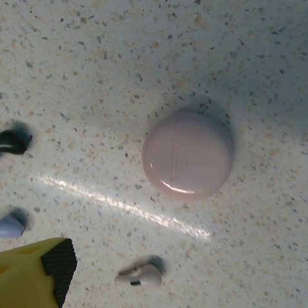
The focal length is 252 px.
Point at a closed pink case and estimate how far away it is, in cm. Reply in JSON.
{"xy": [188, 156], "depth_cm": 13.7}
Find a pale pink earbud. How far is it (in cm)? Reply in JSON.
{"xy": [140, 276], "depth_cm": 16.1}
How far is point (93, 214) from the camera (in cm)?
16.2
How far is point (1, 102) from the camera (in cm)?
14.7
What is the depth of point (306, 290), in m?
0.169
